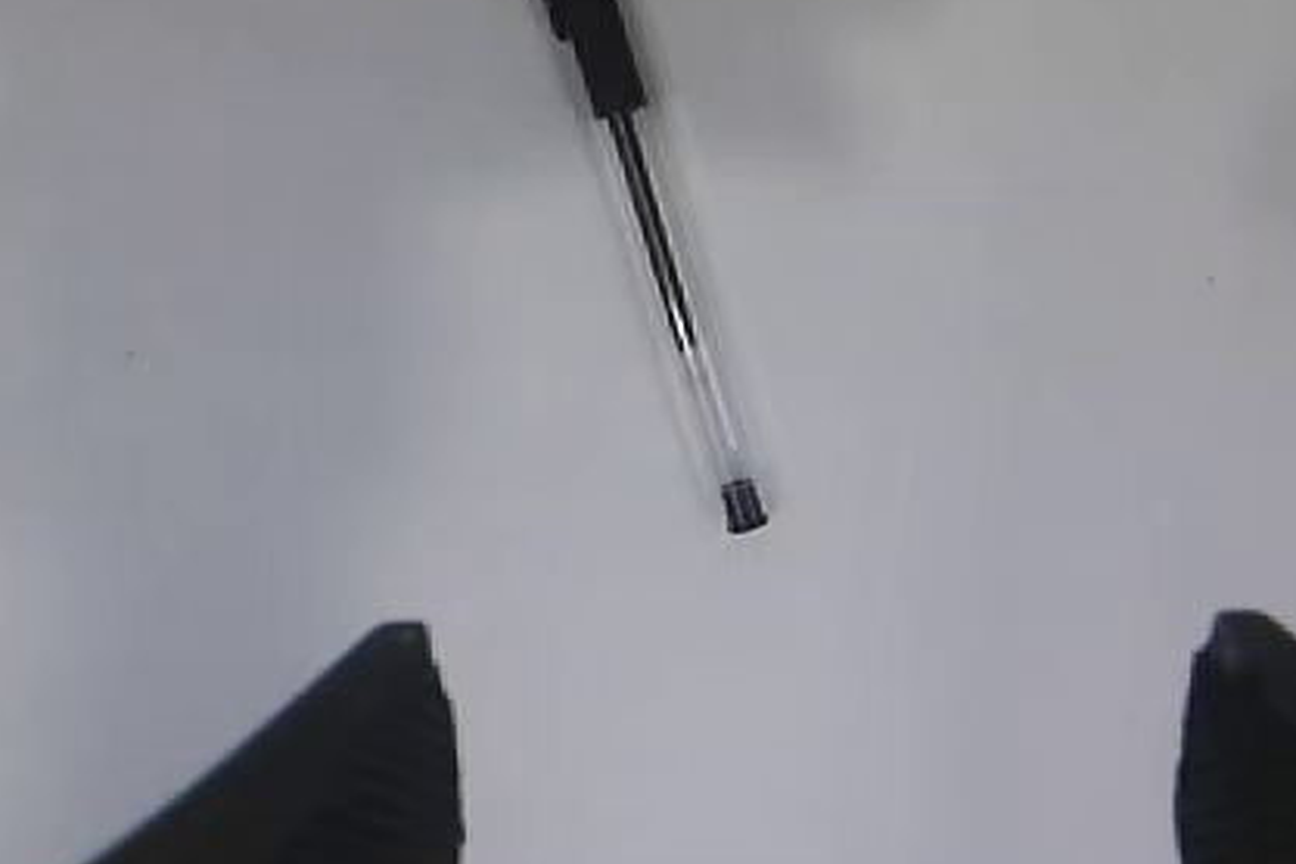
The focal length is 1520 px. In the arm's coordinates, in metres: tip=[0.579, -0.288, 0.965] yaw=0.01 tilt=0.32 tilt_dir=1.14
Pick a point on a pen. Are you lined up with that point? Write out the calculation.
Pen: pixel (616, 125)
Spot straight below the gripper: (665, 352)
Gap right in the picture ~ -0.009 m
Gap up in the picture ~ 0.043 m
Picture right, in the arm's axes = (cos(yaw), sin(yaw)) = (cos(0.01), sin(0.01)) = (1.000, 0.010)
Picture up, in the arm's axes = (-sin(yaw), cos(yaw)) = (-0.010, 1.000)
Move = gap right * picture right + gap up * picture up = -0.009 * (1.000, 0.010) + 0.043 * (-0.010, 1.000) = (-0.009, 0.043) m
Goal = tip + move = (0.579, -0.288) + (-0.009, 0.043) = (0.570, -0.245) m
Length of the move = sqrt((-0.009)**2 + 0.043**2) = 0.044 m
Lined up (within 0.02 m)? 0.044 >= 0.02, so no
